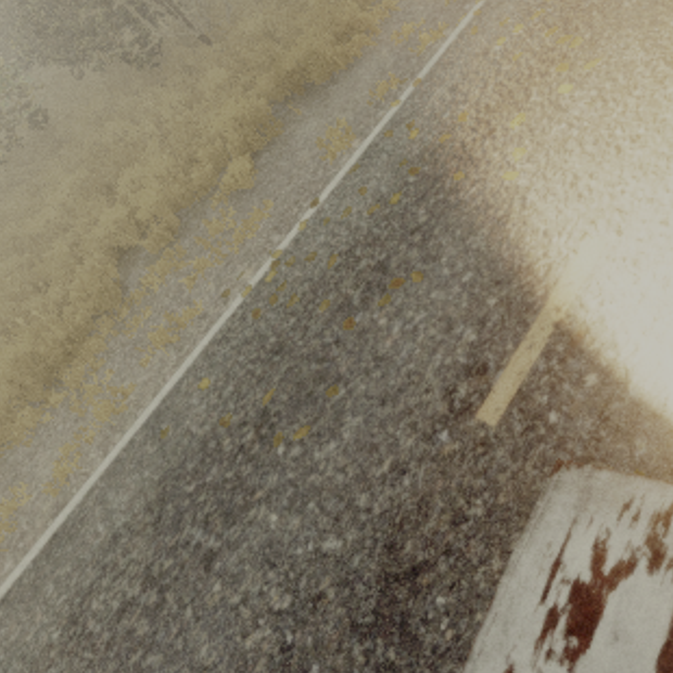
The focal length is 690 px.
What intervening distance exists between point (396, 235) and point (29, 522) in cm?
462

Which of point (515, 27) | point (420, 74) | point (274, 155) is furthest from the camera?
point (274, 155)

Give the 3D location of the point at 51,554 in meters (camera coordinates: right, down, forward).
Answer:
(-2.40, 1.80, 6.74)

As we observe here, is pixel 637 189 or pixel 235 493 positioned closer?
pixel 637 189

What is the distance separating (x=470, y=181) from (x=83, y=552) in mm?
4484

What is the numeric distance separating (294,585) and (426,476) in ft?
3.50

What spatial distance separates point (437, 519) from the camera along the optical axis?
4.26m

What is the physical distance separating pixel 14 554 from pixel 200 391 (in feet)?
7.97

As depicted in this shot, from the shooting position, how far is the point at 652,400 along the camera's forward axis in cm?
378

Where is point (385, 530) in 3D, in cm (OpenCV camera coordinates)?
(33, 114, 447)

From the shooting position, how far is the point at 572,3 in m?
6.55

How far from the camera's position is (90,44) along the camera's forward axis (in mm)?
14872

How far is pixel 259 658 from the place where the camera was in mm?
4567

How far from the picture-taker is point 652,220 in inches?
173

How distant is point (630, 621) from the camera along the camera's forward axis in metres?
2.42

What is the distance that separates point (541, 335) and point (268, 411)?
2407 millimetres

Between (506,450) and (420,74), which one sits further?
(420,74)

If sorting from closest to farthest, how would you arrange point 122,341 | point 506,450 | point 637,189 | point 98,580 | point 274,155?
1. point 506,450
2. point 637,189
3. point 98,580
4. point 122,341
5. point 274,155

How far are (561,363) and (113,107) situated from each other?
1328 cm

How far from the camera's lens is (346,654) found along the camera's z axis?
419cm

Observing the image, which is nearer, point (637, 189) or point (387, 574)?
point (387, 574)

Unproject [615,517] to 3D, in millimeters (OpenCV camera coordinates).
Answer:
(1072, 676, 2671)

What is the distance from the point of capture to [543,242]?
194 inches
